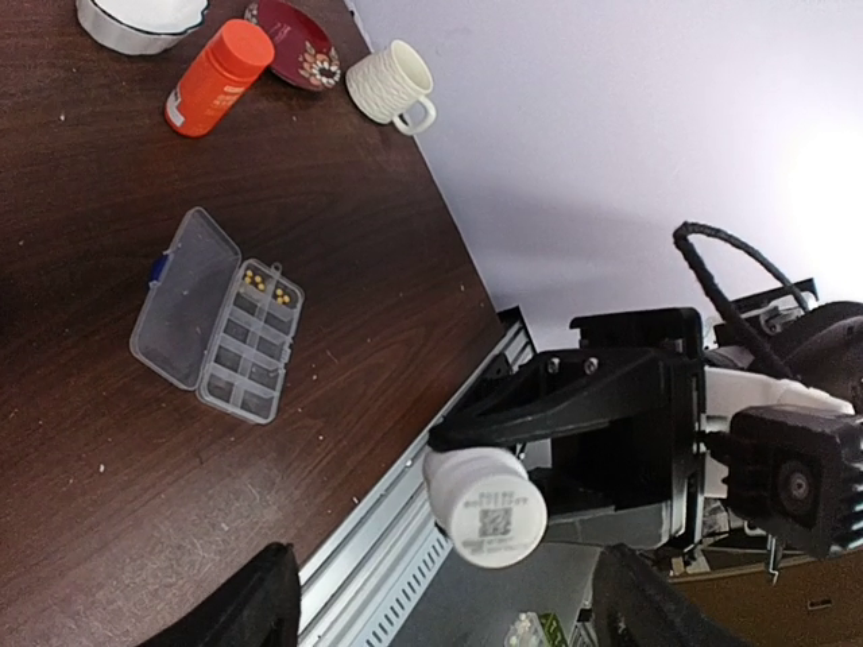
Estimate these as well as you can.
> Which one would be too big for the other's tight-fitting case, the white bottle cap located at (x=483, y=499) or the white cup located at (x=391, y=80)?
the white cup
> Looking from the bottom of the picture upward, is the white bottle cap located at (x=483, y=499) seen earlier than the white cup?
yes
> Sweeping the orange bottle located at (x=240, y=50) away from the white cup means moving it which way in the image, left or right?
left
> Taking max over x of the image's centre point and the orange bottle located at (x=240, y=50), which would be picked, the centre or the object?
the centre
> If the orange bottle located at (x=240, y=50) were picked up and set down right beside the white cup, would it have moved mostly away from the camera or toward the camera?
away from the camera
